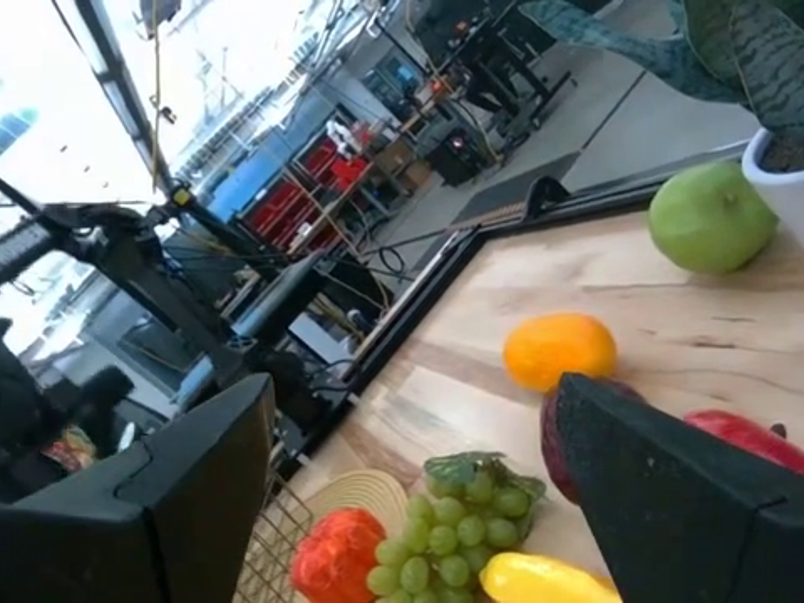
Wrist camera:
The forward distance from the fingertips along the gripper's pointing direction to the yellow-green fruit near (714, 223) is 24 cm.
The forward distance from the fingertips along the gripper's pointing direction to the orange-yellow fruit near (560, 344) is 25 cm.
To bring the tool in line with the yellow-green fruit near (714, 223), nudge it right.
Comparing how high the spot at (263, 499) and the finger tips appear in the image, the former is lower.
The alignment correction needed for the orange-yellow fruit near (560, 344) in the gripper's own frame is 12 cm right and 10 cm down.
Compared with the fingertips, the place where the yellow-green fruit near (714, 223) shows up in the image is higher.
